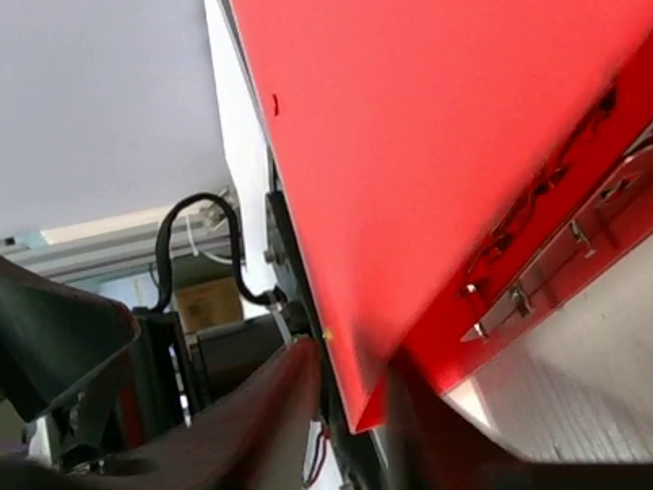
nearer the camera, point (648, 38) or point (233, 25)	Point (648, 38)
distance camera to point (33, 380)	9.2 inches
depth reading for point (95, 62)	20.8 inches
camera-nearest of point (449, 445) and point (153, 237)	Point (449, 445)
